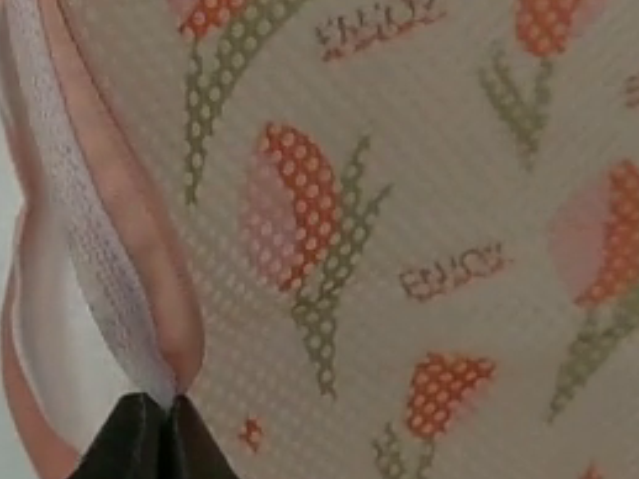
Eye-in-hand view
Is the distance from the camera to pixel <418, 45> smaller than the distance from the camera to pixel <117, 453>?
No
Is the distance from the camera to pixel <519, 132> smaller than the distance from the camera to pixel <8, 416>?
Yes
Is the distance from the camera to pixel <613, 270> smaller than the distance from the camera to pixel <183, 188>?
No
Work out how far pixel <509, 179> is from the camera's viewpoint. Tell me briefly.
Close to 235 mm.
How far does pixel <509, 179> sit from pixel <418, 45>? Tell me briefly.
Looks like 38 mm.
